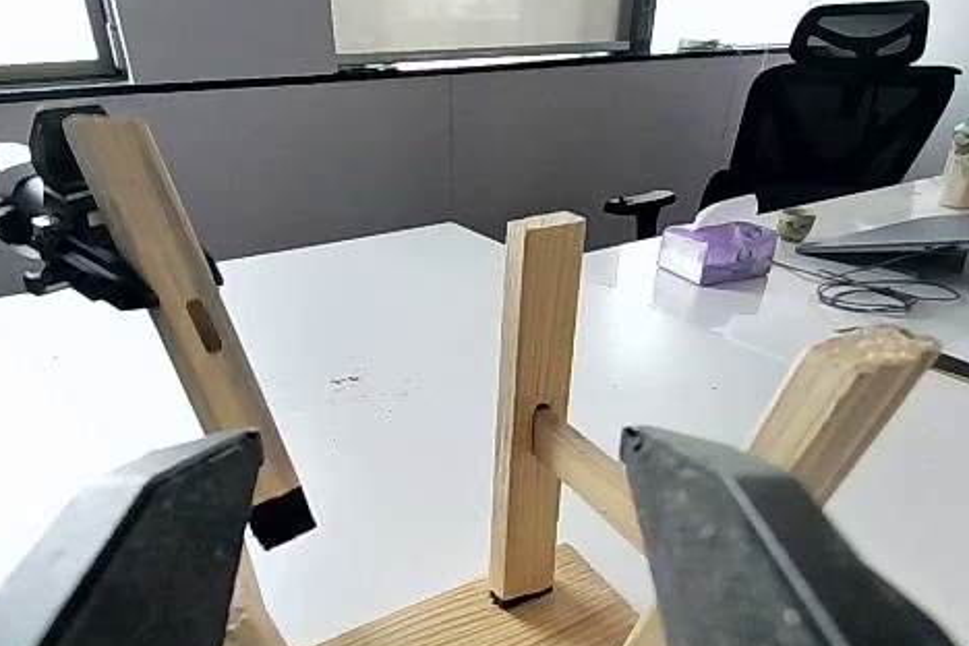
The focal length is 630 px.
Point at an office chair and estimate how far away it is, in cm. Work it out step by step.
Pixel: (841, 94)
Endpoints: (764, 73), (910, 167)
Size in pixels = √((910 - 764)² + (167 - 73)²) = 174 px
Real size ≈ 43.2 cm
Distance from the camera = focal length · real size / size in pixels = 630 · 43.2 / 174 = 156.4 cm
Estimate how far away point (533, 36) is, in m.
1.741
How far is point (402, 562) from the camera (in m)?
0.425
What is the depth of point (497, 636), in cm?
34.2
